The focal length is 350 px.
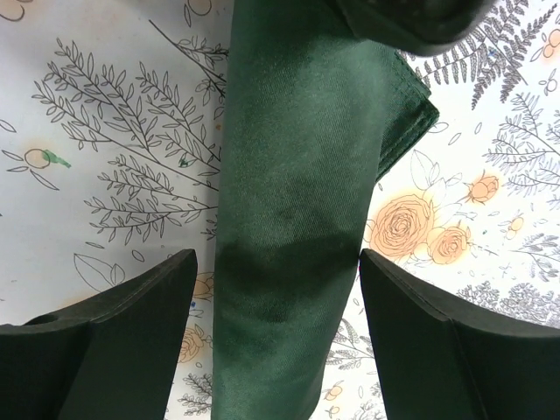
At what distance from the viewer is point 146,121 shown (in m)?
0.14

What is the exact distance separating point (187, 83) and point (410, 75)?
9.7 centimetres

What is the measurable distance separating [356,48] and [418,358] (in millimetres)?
102

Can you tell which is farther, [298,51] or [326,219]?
[326,219]

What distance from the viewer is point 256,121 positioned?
4.85 inches

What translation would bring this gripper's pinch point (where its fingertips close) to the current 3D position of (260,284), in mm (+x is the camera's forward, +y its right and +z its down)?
(-3, -7, 11)

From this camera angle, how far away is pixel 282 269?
0.14 m

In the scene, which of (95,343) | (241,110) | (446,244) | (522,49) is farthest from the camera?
(446,244)

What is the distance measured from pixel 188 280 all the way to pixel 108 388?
6.4 centimetres

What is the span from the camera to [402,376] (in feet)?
0.32

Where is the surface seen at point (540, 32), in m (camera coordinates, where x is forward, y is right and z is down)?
(0.173, 0.132, -0.092)

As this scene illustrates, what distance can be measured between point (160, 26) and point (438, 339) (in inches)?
5.40

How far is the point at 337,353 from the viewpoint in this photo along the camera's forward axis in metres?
0.22

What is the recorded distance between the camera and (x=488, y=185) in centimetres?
20.3

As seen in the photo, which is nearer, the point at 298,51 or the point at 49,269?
the point at 298,51

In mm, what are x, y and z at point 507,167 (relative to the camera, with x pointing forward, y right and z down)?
(202, 135, -28)

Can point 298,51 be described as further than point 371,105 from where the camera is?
No

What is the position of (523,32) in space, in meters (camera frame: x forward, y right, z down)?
(0.170, 0.122, -0.091)

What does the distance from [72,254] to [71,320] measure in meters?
0.09

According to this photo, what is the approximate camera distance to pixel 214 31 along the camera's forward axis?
133 millimetres

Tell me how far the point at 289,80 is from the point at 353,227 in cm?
6.7

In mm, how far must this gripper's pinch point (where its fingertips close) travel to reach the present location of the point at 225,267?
23

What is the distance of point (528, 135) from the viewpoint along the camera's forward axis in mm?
196

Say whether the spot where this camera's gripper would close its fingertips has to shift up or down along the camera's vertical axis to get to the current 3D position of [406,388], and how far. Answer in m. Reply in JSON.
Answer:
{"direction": "down", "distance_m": 0.030}

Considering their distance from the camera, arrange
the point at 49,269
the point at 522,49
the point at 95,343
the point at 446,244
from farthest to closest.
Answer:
the point at 446,244 > the point at 522,49 > the point at 49,269 > the point at 95,343

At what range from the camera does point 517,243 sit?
23.1 cm

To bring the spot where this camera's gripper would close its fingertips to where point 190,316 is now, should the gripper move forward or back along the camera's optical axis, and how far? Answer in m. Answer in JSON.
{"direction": "forward", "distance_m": 0.033}
